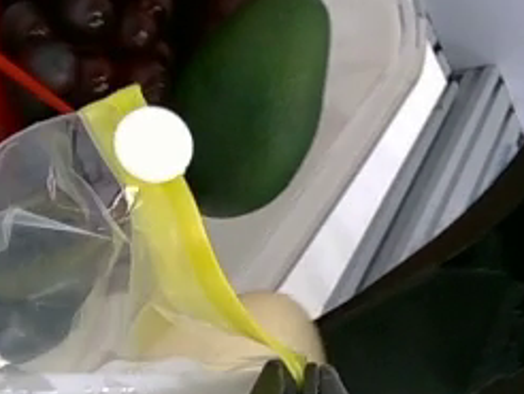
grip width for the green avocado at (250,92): 58 millimetres
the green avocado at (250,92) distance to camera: 309 millimetres
